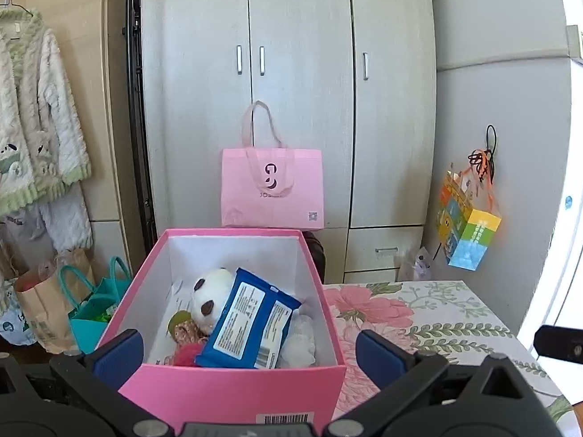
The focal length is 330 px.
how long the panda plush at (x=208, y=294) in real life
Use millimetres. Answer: approx. 72 millimetres
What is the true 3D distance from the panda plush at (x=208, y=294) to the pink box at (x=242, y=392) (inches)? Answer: approx. 5.7 inches
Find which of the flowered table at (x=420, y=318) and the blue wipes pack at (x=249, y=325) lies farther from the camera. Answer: the flowered table
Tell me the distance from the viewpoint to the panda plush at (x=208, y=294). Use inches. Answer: approx. 14.3 inches
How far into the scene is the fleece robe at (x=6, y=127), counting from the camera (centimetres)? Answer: approx. 69.8 centimetres
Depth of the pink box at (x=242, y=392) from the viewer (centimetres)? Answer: approx. 23.8 centimetres
